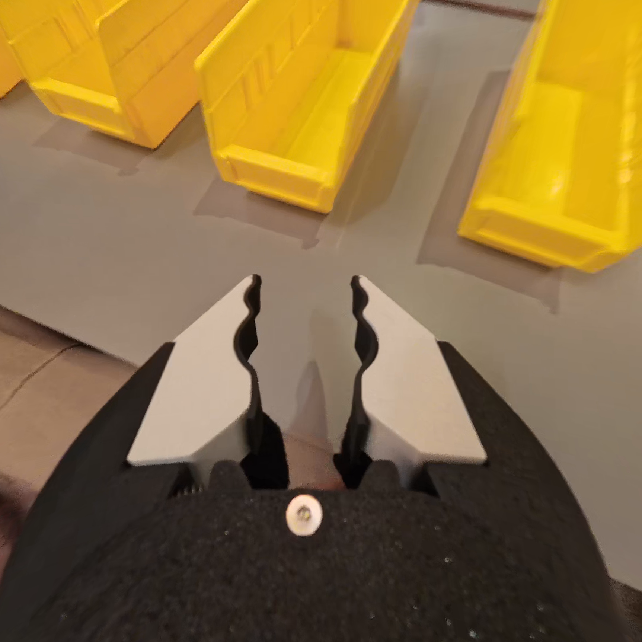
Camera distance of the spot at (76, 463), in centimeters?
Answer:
6.0 cm
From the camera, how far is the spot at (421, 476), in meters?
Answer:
0.066 m
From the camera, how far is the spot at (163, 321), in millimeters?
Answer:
220 mm
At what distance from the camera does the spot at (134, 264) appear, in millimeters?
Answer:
237 mm
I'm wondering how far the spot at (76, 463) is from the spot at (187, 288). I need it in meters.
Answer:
0.188 m
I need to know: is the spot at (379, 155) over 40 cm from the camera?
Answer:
no
